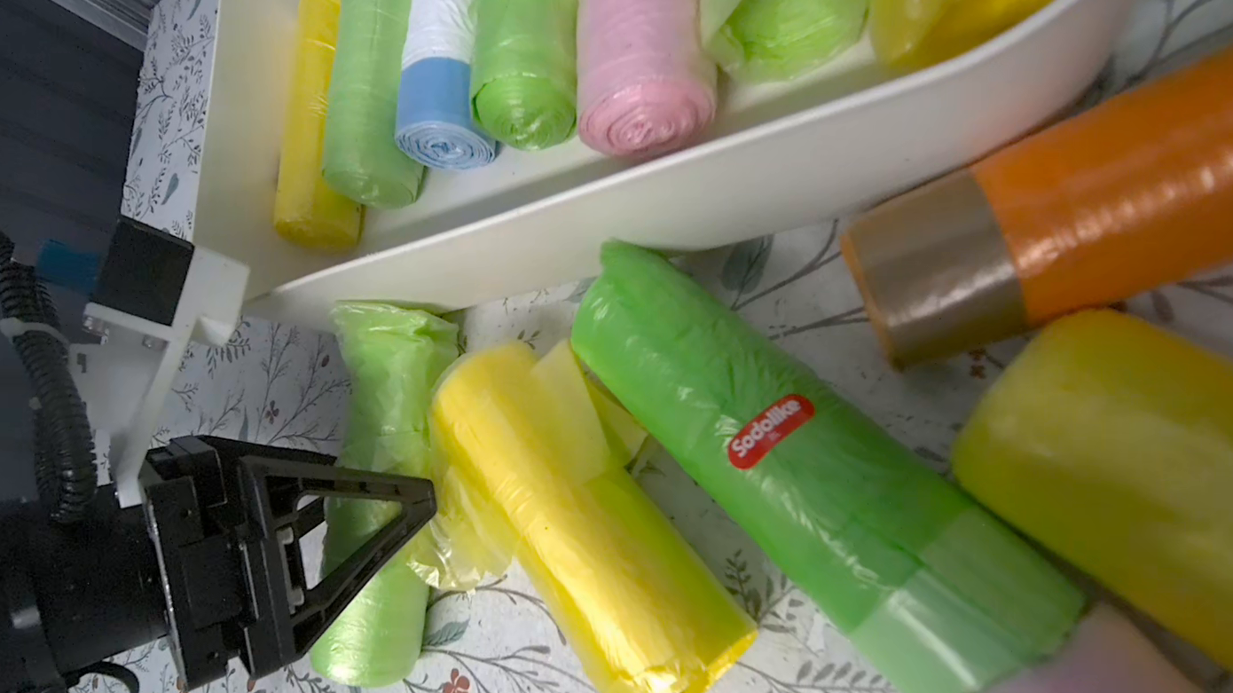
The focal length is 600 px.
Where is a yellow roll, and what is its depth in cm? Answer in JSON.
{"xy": [659, 631], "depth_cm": 16.6}
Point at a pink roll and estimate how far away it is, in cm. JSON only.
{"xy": [647, 73], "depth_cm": 19.5}
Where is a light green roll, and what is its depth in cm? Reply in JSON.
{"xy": [375, 173], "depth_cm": 28.7}
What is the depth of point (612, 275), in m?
0.194
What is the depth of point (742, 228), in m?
0.191
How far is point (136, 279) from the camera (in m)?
0.193
